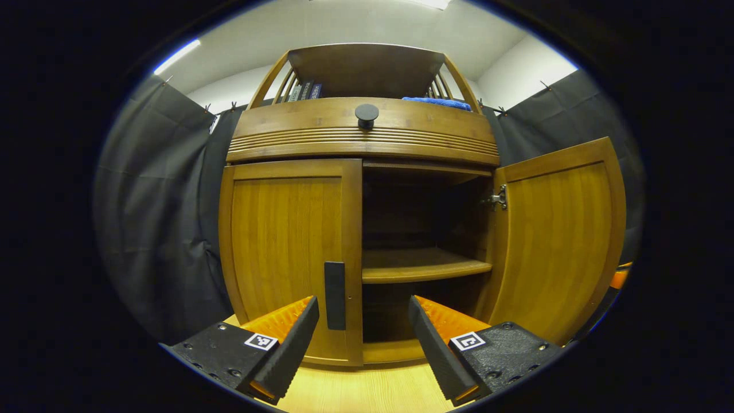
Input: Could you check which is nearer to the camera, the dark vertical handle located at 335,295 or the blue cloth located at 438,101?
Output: It looks like the dark vertical handle is nearer.
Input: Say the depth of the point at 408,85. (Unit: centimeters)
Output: Around 64.0 cm.
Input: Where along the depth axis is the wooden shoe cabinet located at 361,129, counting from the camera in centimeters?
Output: Depth: 30.0 cm.
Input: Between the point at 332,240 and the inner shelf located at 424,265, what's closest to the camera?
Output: It looks like the point at 332,240 is nearer.
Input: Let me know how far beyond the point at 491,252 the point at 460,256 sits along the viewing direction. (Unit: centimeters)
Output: Something like 10.7 cm.
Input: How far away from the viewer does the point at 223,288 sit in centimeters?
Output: The camera is 75.5 cm from the point at 223,288.
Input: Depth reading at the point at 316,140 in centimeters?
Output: 29.5 cm or so.
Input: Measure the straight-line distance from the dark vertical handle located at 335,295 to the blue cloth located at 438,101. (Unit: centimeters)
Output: Roughly 49.9 cm in a straight line.
